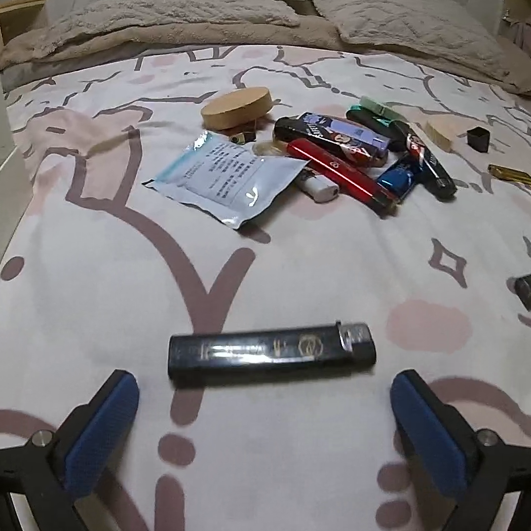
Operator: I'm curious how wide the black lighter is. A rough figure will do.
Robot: Looks like 2 centimetres.
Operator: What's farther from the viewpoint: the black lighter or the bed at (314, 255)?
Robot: The bed sits farther back.
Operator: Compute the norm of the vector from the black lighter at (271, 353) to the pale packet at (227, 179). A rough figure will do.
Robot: Straight line: 12 centimetres.
